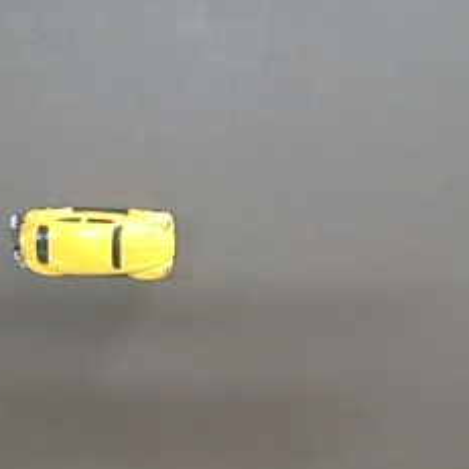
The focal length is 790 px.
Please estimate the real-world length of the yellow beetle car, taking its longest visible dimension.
about 111mm
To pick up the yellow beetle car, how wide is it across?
about 46mm
